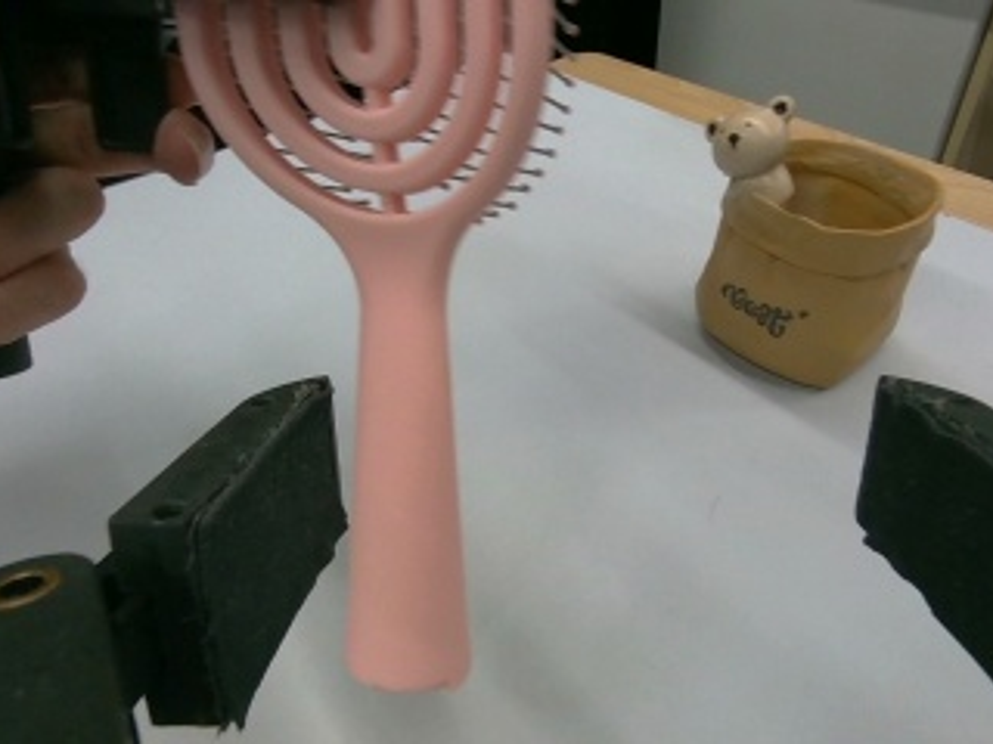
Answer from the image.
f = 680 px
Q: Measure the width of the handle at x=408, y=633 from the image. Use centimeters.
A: 2.0 cm
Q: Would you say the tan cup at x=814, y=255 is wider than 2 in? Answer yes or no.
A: yes
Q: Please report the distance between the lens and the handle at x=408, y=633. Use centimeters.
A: 14.6 cm
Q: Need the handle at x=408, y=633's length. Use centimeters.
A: 9.4 cm
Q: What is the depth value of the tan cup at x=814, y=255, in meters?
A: 0.240 m
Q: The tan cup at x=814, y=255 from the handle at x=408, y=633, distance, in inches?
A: 7.3 in
